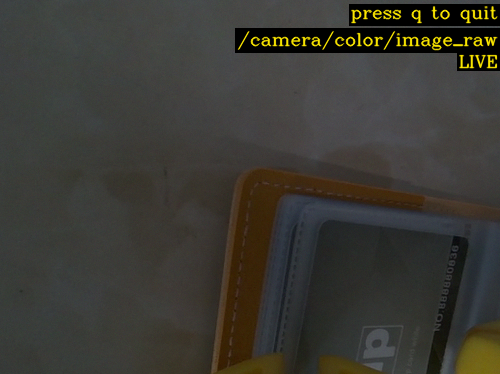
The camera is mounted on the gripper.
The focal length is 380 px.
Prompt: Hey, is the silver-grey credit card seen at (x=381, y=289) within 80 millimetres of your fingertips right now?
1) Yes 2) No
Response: 1

